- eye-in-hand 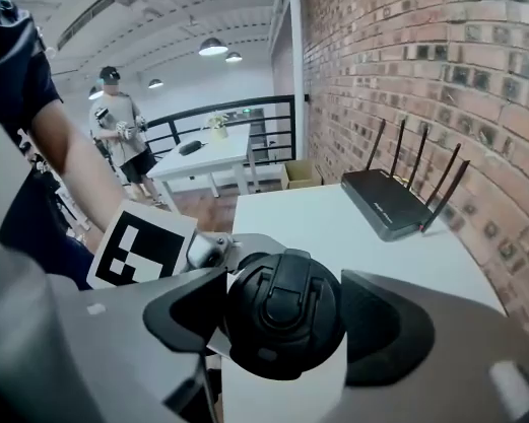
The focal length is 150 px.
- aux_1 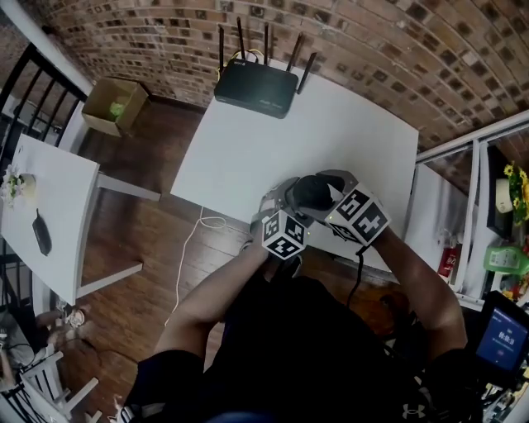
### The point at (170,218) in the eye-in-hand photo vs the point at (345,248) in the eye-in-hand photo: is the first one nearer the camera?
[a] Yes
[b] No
[a] Yes

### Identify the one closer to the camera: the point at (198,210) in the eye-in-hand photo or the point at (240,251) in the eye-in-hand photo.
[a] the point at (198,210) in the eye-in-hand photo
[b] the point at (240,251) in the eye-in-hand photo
[b] the point at (240,251) in the eye-in-hand photo

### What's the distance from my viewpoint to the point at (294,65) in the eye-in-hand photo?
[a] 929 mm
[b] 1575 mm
[a] 929 mm

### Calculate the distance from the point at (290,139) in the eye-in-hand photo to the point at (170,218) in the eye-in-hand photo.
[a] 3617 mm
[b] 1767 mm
[b] 1767 mm

